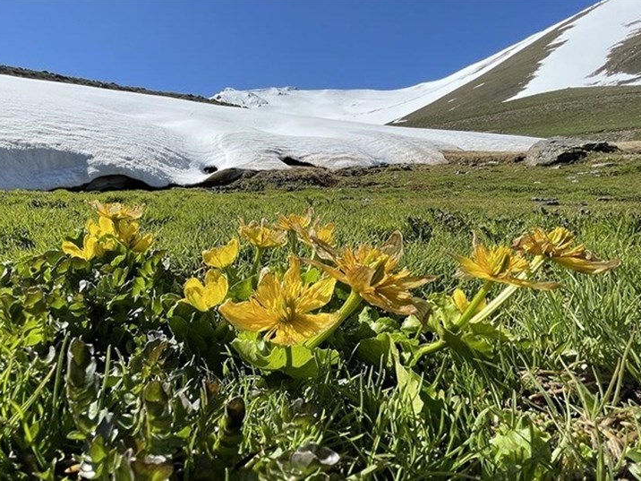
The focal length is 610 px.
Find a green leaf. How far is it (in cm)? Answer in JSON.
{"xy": [282, 356], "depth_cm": 25.0}
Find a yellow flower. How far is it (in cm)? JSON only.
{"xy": [376, 275], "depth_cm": 23.7}
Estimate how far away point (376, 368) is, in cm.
27.7
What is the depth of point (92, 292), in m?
0.28
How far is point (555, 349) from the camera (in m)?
0.28
